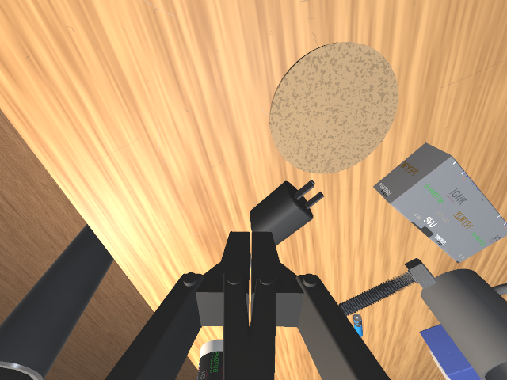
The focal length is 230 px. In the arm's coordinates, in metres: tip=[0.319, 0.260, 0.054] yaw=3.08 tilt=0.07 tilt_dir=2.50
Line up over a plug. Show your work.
Plug: pixel (283, 210)
Going straight down, the gripper lands at: (245, 165)
Offset right in the image: about 0.027 m
Offset up in the image: about -0.020 m
Image right, in the arm's axes = (cos(yaw), sin(yaw)) = (cos(3.08), sin(3.08)) = (-0.998, 0.062)
Image up, in the arm's axes = (-sin(yaw), cos(yaw)) = (-0.062, -0.998)
Move = offset right * image right + offset up * image up = 0.027 * (-0.998, 0.062) + (-0.020) * (-0.062, -0.998) = (-0.026, 0.022) m
Target = tip + move = (0.319, 0.260) + (-0.026, 0.022) = (0.293, 0.282) m
Distance to move = sqrt((-0.026)^2 + 0.022^2) = 0.034 m
Lined up before moving (within 0.02 m)? 0.034 >= 0.02, so no
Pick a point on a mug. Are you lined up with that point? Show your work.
Mug: pixel (472, 319)
Going straight down, the gripper lands at: (245, 165)
Offset right in the image: about 0.230 m
Offset up in the image: about -0.149 m
Image right, in the arm's axes = (cos(yaw), sin(yaw)) = (cos(3.08), sin(3.08)) = (-0.998, 0.062)
Image up, in the arm's axes = (-sin(yaw), cos(yaw)) = (-0.062, -0.998)
Move = offset right * image right + offset up * image up = 0.230 * (-0.998, 0.062) + (-0.149) * (-0.062, -0.998) = (-0.220, 0.163) m
Target = tip + move = (0.319, 0.260) + (-0.220, 0.163) = (0.099, 0.423) m
Distance to move = sqrt((-0.220)^2 + 0.163^2) = 0.274 m
Lined up (within 0.02 m)? 0.274 >= 0.02, so no
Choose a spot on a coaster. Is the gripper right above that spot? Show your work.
Coaster: pixel (333, 107)
Going straight down, the gripper lands at: (245, 165)
Offset right in the image: about 0.062 m
Offset up in the image: about 0.047 m
Image right, in the arm's axes = (cos(yaw), sin(yaw)) = (cos(3.08), sin(3.08)) = (-0.998, 0.062)
Image up, in the arm's axes = (-sin(yaw), cos(yaw)) = (-0.062, -0.998)
Move = offset right * image right + offset up * image up = 0.062 * (-0.998, 0.062) + 0.047 * (-0.062, -0.998) = (-0.065, -0.043) m
Target = tip + move = (0.319, 0.260) + (-0.065, -0.043) = (0.254, 0.217) m
Distance to move = sqrt((-0.065)^2 + (-0.043)^2) = 0.078 m
Lined up (within 0.02 m)? 0.078 >= 0.02, so no
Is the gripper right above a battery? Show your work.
Battery: pixel (358, 324)
Going straight down, the gripper lands at: (245, 165)
Offset right in the image: about 0.150 m
Offset up in the image: about -0.227 m
Image right, in the arm's axes = (cos(yaw), sin(yaw)) = (cos(3.08), sin(3.08)) = (-0.998, 0.062)
Image up, in the arm's axes = (-sin(yaw), cos(yaw)) = (-0.062, -0.998)
Move = offset right * image right + offset up * image up = 0.150 * (-0.998, 0.062) + (-0.227) * (-0.062, -0.998) = (-0.136, 0.236) m
Target = tip + move = (0.319, 0.260) + (-0.136, 0.236) = (0.183, 0.496) m
Distance to move = sqrt((-0.136)^2 + 0.236^2) = 0.272 m
Lined up (within 0.02 m)? 0.272 >= 0.02, so no
